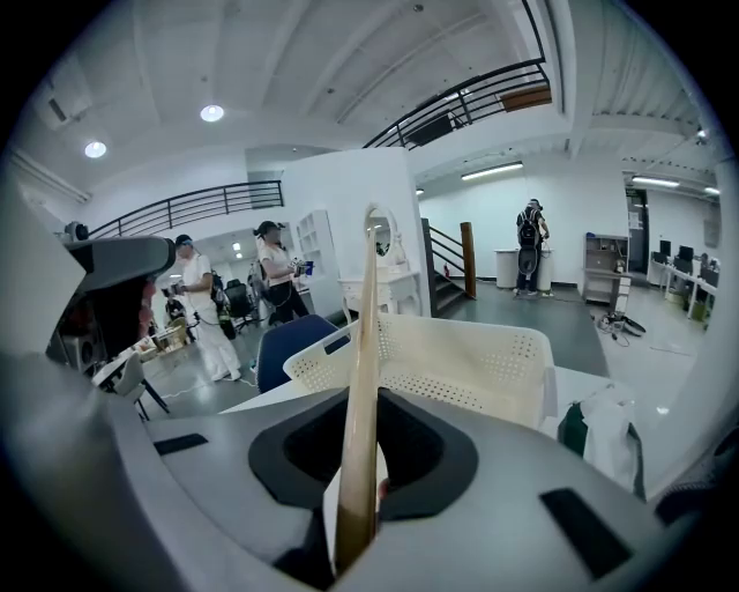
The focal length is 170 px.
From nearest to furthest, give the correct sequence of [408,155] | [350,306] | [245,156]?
[408,155] → [350,306] → [245,156]

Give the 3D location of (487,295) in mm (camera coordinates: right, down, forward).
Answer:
(2224, -109, 2905)

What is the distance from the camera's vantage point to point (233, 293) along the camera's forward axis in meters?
3.190

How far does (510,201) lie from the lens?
263.2cm

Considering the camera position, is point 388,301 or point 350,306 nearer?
point 388,301

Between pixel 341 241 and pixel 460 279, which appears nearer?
pixel 341 241

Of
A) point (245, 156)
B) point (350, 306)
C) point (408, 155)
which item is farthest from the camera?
point (245, 156)

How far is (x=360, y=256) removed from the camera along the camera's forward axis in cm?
238.1

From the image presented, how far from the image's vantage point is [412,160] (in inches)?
105.75

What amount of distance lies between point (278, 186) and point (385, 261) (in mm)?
4265

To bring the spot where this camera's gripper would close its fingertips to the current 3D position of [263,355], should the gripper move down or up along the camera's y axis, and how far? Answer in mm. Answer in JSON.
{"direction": "down", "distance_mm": 170}

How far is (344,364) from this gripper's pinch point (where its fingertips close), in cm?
32.3

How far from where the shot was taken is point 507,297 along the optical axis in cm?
263.7

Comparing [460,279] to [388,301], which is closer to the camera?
[388,301]

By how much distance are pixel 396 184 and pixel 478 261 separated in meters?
3.082

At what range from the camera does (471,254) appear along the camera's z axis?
260.8cm

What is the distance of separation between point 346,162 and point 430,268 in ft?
5.772

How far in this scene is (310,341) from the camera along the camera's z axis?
0.764m

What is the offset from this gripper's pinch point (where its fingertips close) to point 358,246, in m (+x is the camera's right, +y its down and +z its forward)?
(-0.146, -0.809, 2.250)

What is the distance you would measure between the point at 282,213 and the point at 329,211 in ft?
7.663

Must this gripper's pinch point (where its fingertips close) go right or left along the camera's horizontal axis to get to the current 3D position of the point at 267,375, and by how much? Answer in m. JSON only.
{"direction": "left", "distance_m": 0.403}

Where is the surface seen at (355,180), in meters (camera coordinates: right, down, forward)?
(-0.183, -1.531, 1.955)

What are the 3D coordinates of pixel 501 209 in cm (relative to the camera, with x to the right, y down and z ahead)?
(272.2, -188.2, 283.3)

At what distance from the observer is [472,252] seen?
2603mm

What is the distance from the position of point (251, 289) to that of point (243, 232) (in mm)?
1658

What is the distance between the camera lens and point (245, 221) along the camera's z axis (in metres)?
3.541

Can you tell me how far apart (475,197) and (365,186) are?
110.76 inches
